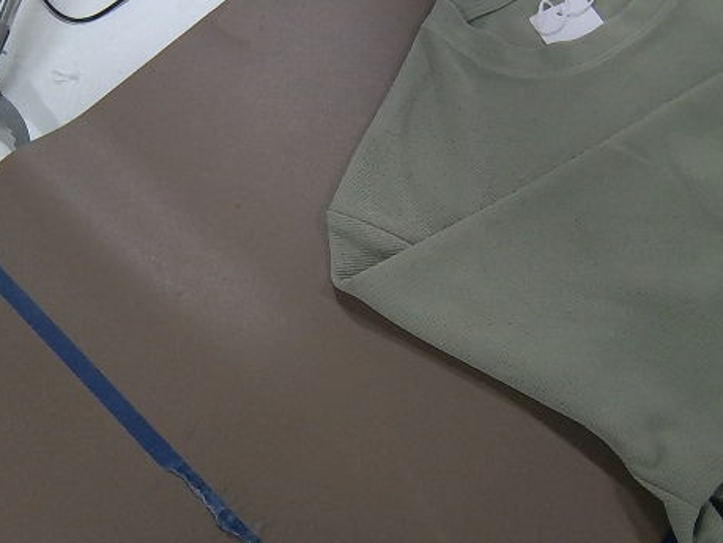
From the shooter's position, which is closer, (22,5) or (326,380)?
(326,380)

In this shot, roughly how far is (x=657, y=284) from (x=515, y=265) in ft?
0.249

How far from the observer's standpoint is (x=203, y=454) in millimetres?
366

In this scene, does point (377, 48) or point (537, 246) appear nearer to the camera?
point (537, 246)

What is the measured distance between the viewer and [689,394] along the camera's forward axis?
368mm

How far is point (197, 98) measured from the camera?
0.448 meters

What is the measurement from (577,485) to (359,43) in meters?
0.289

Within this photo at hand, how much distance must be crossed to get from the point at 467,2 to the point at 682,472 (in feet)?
1.011

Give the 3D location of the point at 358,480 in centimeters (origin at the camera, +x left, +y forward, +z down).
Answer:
(0.1, 35.9, 10.2)

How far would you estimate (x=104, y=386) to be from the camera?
1.249 feet

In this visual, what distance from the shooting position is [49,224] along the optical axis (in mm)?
417

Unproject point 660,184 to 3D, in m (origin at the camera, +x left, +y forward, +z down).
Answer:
(-0.170, 0.414, -0.049)

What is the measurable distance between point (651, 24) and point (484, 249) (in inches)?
7.57

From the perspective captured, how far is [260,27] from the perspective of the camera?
0.467 m

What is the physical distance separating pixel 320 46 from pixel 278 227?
128 millimetres

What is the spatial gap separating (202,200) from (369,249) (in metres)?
0.101

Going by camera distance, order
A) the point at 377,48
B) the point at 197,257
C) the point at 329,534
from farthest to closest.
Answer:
the point at 377,48 → the point at 197,257 → the point at 329,534

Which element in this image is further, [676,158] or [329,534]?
[676,158]

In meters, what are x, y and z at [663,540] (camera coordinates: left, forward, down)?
(-0.143, 0.344, 0.127)

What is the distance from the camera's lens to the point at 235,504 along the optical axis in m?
0.356

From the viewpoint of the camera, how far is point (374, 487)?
35.7cm

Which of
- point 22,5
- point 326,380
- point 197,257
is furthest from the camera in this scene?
point 22,5

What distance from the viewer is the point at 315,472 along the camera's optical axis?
1.183 ft
